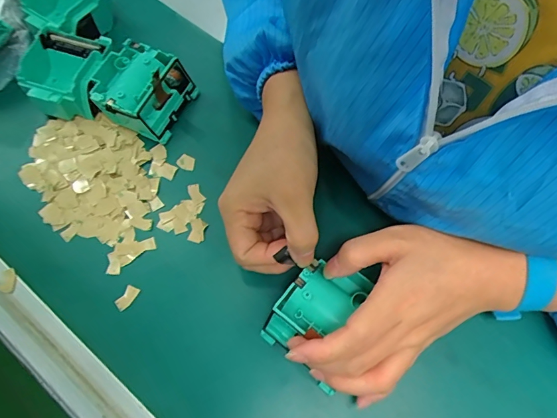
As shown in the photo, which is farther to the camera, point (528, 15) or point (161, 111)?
point (161, 111)

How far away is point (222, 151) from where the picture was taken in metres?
0.381

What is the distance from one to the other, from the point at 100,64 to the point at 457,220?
1.094 ft

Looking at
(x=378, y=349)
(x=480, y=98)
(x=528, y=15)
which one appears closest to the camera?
(x=528, y=15)

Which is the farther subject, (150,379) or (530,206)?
(150,379)

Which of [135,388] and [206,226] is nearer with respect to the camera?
[135,388]

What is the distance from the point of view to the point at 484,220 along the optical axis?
0.238 metres

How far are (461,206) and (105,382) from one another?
0.285 metres

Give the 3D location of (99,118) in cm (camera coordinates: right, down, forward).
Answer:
(-17.4, -8.7, 38.0)

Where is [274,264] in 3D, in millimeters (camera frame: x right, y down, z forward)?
(-3, 42, 294)

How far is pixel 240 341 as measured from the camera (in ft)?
1.066

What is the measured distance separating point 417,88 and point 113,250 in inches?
10.61

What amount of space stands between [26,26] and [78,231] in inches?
8.62

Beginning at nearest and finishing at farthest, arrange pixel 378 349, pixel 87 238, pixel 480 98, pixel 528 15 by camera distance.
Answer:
pixel 528 15
pixel 480 98
pixel 378 349
pixel 87 238

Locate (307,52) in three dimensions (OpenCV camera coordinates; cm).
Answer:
(2.0, -10.5, 26.5)

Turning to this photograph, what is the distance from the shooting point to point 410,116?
0.222 metres

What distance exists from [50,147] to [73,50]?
95 mm

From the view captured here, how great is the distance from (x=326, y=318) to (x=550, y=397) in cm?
18.5

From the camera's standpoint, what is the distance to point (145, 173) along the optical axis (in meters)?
0.364

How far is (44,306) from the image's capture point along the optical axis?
1.045ft

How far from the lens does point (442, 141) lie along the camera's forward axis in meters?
0.205

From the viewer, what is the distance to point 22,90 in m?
0.361

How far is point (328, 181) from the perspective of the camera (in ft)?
1.091
